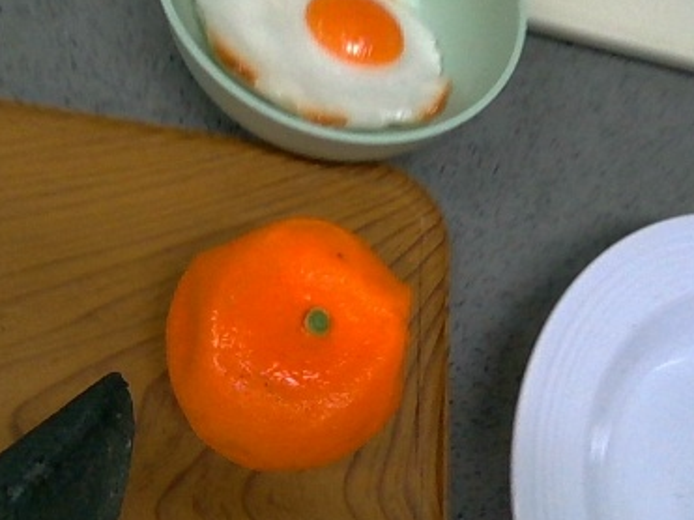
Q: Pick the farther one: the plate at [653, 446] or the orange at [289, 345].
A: the plate
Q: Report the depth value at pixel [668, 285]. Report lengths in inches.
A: 11 inches
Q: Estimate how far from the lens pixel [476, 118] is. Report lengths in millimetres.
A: 325 millimetres
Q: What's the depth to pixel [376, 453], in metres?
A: 0.25 metres
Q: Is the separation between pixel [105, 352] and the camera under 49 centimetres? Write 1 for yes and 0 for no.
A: 1
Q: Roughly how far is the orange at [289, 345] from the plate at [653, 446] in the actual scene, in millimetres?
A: 168 millimetres
